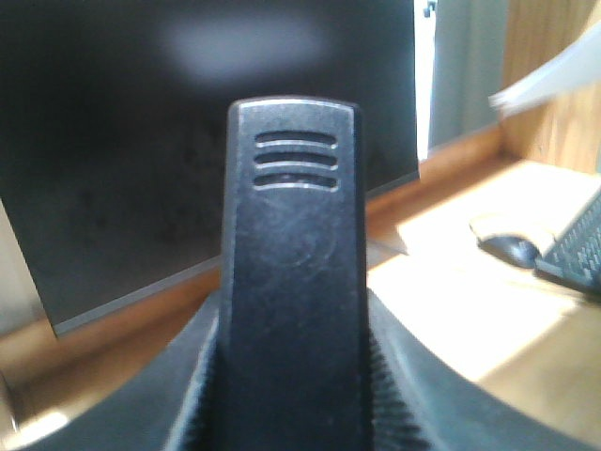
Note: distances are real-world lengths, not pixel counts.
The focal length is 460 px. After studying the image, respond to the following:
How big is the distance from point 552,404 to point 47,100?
59.6 cm

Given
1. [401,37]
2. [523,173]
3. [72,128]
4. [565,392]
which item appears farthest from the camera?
[523,173]

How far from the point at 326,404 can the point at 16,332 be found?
2.222ft

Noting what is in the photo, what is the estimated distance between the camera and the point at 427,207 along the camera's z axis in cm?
97.3

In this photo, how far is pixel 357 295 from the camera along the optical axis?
0.09 m

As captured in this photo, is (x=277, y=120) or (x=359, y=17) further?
(x=359, y=17)

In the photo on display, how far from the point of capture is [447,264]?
0.79m

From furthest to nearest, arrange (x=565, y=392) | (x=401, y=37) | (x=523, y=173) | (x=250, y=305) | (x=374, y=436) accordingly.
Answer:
(x=523, y=173) > (x=401, y=37) > (x=565, y=392) > (x=250, y=305) > (x=374, y=436)

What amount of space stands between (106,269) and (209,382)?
43.8 centimetres

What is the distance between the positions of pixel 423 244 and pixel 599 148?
454 millimetres

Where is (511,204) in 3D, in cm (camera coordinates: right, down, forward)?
(44.5, -0.4, 93.3)

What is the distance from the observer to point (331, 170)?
0.10 m

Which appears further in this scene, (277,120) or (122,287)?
(122,287)

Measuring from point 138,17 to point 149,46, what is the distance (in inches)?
1.05

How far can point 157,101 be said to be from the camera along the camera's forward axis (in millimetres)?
466

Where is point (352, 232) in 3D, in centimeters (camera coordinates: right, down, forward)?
(1.3, 0.5, 9.3)

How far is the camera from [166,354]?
0.08 meters

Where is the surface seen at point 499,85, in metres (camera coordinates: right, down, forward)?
(0.475, -0.272, 1.053)

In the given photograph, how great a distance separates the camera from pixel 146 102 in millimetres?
460

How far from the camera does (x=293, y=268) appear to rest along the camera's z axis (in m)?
0.09

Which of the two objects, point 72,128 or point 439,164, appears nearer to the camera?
point 72,128

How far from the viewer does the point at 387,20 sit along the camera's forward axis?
613 millimetres

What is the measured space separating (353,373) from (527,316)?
664mm
